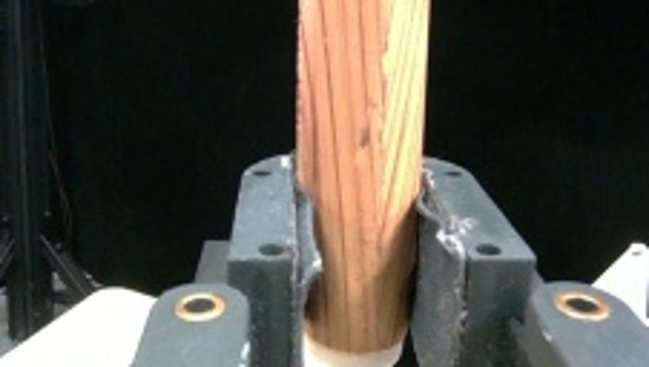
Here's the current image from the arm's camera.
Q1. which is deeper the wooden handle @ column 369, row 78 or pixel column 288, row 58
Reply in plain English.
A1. Pixel column 288, row 58.

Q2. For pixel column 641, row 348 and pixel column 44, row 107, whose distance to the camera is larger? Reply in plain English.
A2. Pixel column 44, row 107 is deeper.

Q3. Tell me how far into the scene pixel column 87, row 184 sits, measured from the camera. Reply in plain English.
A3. Around 52.3 inches.

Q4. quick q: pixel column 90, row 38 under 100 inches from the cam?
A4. yes

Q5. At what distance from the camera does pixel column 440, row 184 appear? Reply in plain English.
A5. Approximately 3.8 inches.

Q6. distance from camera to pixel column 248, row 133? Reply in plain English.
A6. 47.0 inches.

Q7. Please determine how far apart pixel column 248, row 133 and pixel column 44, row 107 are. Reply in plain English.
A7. Looks like 17.3 inches.

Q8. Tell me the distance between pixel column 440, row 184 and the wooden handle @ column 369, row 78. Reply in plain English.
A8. Approximately 0.8 inches.

